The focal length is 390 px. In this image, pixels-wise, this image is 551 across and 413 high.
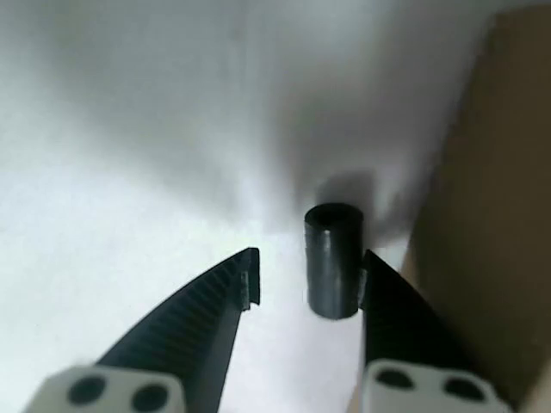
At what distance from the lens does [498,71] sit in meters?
0.090

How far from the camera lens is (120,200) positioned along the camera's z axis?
0.127 m

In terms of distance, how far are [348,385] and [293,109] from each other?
4.30 inches

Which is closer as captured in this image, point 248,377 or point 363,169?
point 363,169

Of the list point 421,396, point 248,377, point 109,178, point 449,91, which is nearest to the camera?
point 421,396

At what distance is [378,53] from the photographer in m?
0.102

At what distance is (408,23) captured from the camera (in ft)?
0.323

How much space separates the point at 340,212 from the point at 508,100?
0.168ft

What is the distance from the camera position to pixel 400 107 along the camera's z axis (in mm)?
107

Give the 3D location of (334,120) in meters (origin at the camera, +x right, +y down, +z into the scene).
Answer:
(0.015, -0.025, 0.110)

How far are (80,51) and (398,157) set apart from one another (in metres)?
0.094

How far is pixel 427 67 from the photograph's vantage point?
102mm

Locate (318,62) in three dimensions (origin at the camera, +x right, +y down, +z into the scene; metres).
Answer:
(0.010, -0.039, 0.104)

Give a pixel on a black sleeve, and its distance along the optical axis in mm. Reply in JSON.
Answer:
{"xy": [333, 257], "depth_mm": 108}

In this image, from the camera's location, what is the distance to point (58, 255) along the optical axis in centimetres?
13.9

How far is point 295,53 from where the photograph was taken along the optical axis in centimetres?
10.4

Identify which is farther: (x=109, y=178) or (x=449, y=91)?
(x=109, y=178)

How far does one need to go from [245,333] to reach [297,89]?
0.091m
